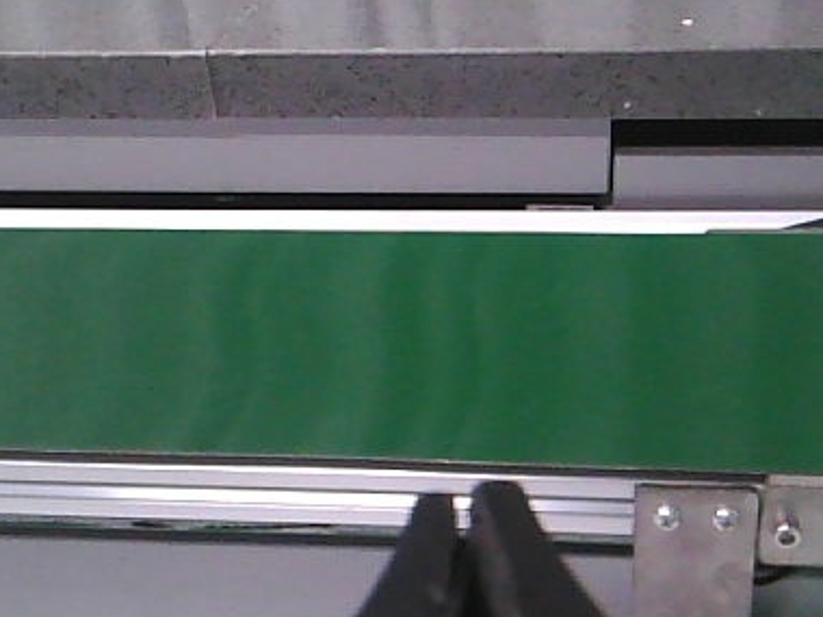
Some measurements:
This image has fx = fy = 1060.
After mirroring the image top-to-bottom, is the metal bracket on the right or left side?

Right

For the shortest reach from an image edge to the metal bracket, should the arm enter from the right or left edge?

Right

